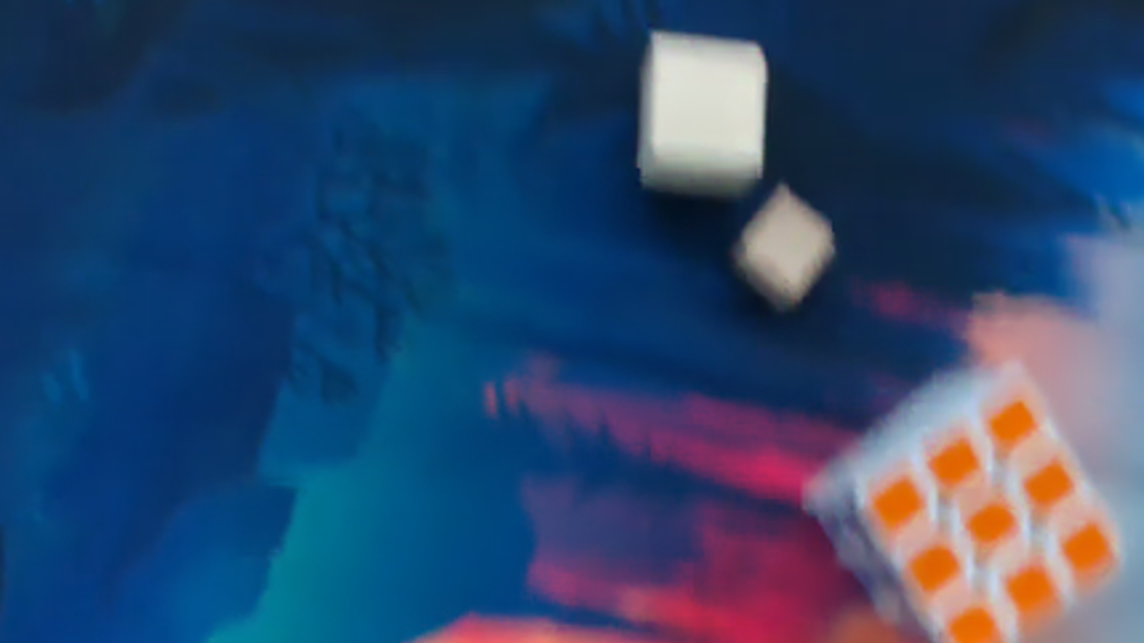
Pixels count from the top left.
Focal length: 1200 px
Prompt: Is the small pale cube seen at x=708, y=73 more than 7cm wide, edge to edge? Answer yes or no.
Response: no

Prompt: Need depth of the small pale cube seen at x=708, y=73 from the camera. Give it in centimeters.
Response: 32.7

